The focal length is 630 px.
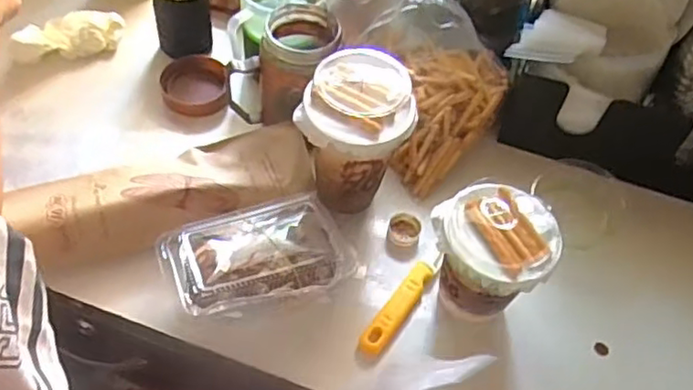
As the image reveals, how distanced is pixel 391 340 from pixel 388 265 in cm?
7.6

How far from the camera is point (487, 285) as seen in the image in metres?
0.475

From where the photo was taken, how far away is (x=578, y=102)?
24.43 inches

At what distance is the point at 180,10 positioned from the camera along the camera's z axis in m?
0.660

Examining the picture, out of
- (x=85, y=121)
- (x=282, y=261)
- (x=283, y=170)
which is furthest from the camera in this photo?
(x=85, y=121)

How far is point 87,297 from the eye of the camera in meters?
0.533

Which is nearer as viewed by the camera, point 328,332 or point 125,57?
point 328,332

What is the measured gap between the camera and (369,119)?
0.506 metres

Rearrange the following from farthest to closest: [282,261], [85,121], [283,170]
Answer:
1. [85,121]
2. [283,170]
3. [282,261]

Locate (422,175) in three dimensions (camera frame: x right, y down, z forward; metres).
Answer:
(0.075, -0.019, 0.624)

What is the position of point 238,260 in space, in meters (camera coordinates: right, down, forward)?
(-0.087, 0.052, 0.507)

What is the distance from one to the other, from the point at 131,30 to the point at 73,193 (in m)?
0.246

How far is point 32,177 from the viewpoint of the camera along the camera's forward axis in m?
0.599

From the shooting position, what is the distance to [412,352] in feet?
1.741

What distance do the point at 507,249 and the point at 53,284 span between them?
0.366 meters

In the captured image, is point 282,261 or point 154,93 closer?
point 282,261

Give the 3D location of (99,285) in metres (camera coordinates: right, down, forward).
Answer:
(-0.210, 0.076, 0.537)

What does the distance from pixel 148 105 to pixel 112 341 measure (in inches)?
9.55

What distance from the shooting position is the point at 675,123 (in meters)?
0.618

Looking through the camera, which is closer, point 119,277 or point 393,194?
point 119,277

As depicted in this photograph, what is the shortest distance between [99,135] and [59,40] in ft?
0.391

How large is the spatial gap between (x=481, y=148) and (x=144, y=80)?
0.365 m

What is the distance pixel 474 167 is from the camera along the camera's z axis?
2.133 ft
